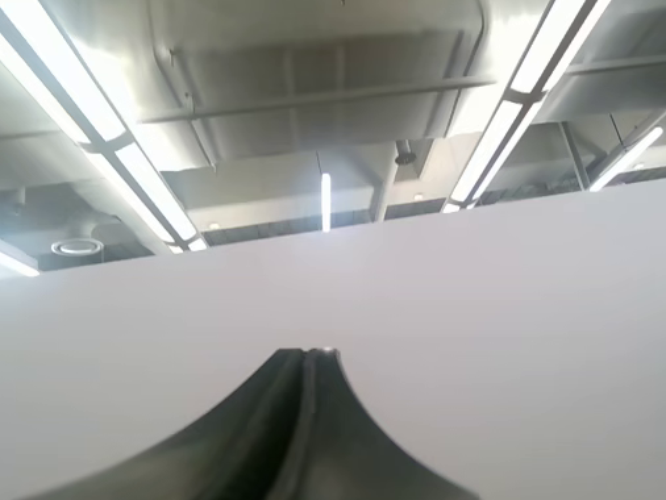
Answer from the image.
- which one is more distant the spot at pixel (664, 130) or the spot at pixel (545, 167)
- the spot at pixel (545, 167)
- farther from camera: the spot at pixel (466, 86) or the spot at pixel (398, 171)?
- the spot at pixel (398, 171)
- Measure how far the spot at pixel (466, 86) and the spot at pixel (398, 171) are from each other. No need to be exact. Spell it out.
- six feet
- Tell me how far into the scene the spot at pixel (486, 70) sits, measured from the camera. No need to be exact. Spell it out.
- seven feet
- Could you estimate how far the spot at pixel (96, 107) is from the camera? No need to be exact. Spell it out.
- seven feet
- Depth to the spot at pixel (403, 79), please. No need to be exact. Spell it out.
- seven feet
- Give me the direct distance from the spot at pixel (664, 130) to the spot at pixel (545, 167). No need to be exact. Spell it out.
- four feet
